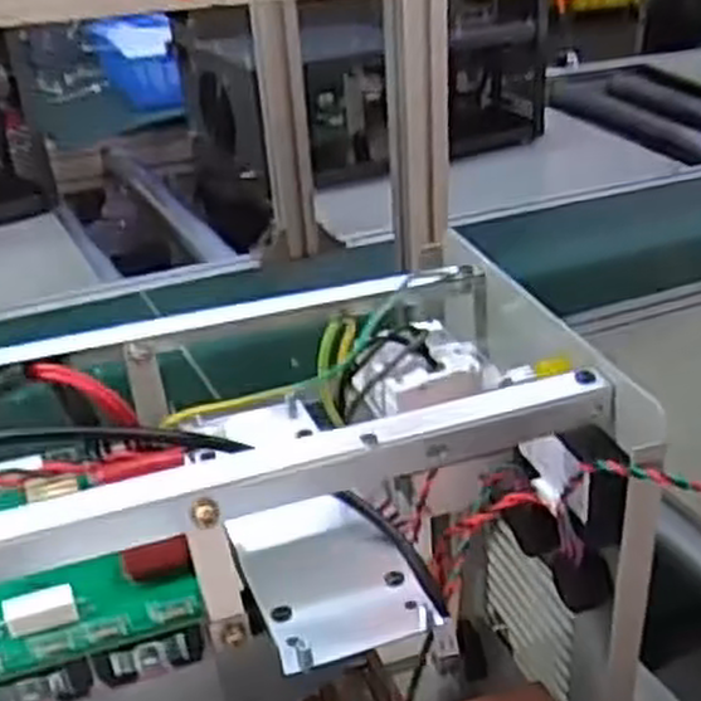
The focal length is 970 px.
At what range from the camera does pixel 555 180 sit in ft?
5.413

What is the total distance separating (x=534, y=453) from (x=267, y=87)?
0.914 meters

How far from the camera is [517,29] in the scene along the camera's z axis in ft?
5.496

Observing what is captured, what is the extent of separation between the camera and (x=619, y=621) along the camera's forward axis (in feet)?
1.181

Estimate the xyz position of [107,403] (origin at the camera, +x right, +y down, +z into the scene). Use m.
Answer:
(-0.092, 0.024, 0.395)

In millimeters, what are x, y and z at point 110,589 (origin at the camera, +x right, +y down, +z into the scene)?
(-85, 87, 352)

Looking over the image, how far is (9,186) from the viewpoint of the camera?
60.92 inches

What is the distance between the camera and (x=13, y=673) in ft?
1.056

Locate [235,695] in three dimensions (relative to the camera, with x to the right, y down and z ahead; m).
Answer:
(-0.044, 0.132, 0.361)

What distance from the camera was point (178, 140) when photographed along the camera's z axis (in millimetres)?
1817

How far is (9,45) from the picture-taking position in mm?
1415

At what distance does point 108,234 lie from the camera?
201.8 cm

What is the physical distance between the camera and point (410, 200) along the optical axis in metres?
0.937
